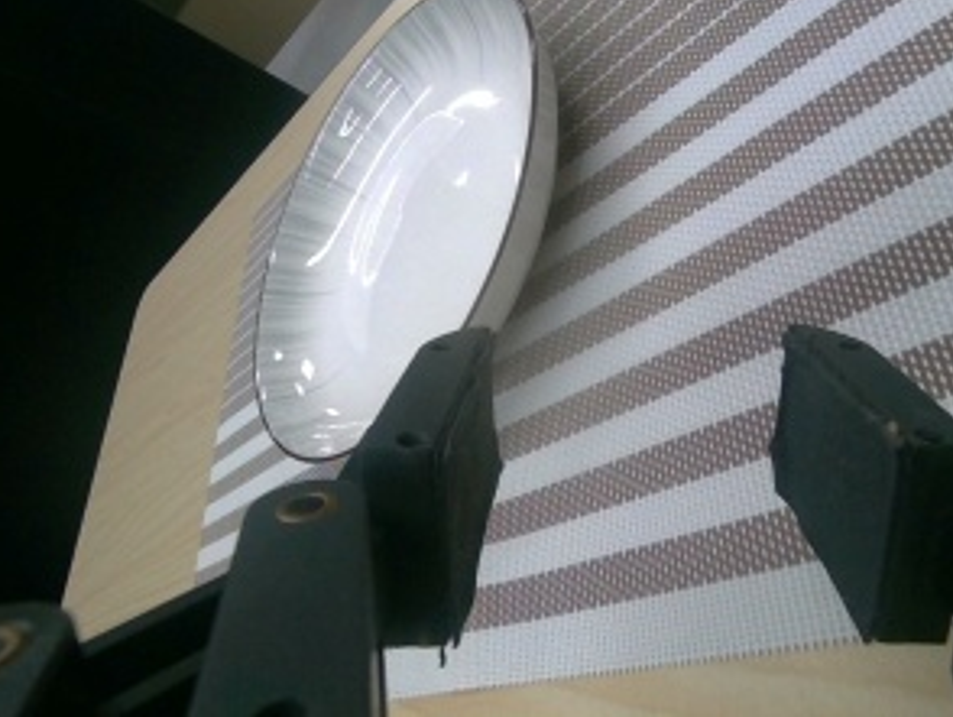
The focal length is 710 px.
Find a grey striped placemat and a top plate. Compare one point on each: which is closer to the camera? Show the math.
Grey striped placemat: at (909, 137), depth ≈ 15.2 cm
Top plate: at (419, 199), depth ≈ 29.0 cm
Compare the depths: 15.2 < 29.0
Closer to the camera: grey striped placemat
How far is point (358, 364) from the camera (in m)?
0.278
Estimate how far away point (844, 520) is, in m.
0.082
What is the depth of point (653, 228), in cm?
20.0
